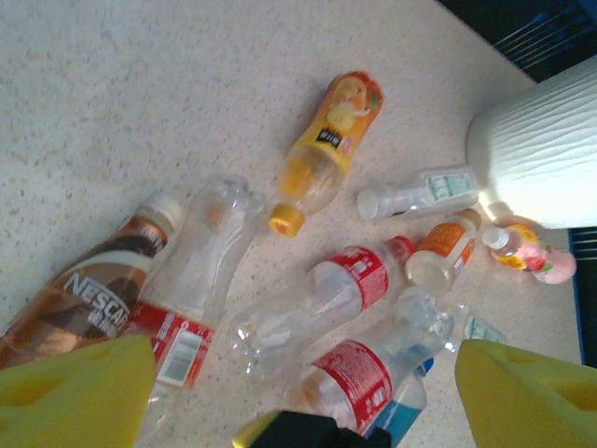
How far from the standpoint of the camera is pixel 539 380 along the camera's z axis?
67 millimetres

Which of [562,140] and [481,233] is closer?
[562,140]

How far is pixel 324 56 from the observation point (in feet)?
1.472

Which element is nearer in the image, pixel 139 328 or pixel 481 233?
pixel 139 328

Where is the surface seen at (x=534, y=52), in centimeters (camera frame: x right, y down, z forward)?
(47.4, -34.2, 71.9)

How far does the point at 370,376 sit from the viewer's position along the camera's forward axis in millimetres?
294

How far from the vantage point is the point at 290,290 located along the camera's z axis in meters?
0.346

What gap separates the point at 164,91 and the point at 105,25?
0.228 ft

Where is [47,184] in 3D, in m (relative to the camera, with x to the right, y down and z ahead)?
(-0.188, -0.029, 0.269)

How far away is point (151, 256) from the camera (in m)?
0.270

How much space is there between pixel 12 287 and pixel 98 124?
0.453 feet

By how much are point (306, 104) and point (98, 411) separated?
1.295 feet

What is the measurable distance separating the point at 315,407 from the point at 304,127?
0.935ft

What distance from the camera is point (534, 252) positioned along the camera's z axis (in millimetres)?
537

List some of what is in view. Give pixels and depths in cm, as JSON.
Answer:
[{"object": "bin", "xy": [541, 159], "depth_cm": 49.1}]

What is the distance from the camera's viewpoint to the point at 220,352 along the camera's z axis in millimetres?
320

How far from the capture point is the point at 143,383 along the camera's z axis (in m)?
0.089
